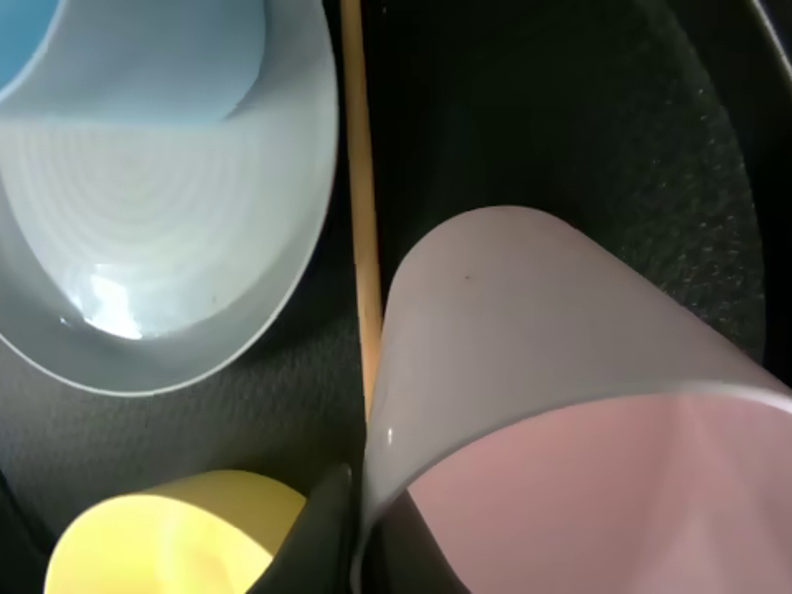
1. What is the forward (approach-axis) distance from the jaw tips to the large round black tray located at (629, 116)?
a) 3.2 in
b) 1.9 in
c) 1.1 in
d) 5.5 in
a)
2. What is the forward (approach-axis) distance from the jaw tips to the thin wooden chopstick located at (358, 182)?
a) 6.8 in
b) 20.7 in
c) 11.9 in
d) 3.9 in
d)
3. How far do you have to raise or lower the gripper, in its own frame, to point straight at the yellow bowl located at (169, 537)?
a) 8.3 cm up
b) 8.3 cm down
b)
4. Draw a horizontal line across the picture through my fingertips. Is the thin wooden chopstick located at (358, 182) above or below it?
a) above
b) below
a)
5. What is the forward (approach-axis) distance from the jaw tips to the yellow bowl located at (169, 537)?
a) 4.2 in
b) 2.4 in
b)
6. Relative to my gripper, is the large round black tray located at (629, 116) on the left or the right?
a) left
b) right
b)
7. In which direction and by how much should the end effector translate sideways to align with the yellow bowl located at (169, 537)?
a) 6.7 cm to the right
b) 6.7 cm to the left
b)
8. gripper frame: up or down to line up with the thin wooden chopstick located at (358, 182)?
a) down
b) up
b)
